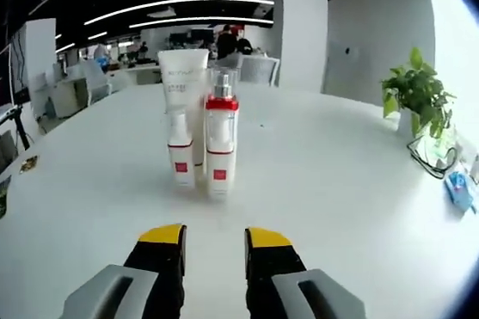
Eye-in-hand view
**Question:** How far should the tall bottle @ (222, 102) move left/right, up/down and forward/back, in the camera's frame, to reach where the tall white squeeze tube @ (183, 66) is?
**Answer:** 0.044 metres left, 0.043 metres up and 0.004 metres back

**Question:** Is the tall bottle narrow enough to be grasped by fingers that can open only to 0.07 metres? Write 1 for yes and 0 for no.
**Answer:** 1

